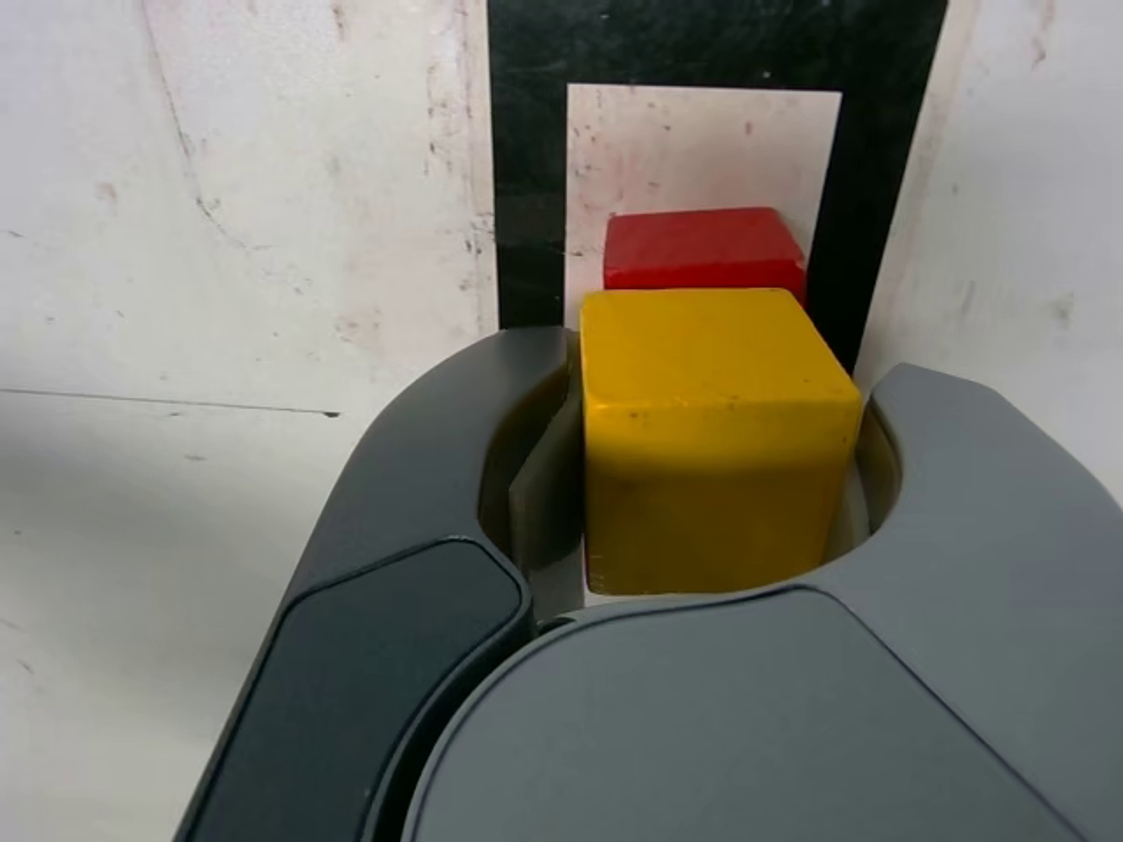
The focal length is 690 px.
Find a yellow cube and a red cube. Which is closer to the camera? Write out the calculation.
Yellow cube: at (723, 411), depth ≈ 9.2 cm
Red cube: at (739, 246), depth ≈ 14.1 cm
Compare the depths: 9.2 < 14.1
Closer to the camera: yellow cube
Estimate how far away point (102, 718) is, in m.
0.302
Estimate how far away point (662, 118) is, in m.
0.155
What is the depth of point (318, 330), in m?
0.192
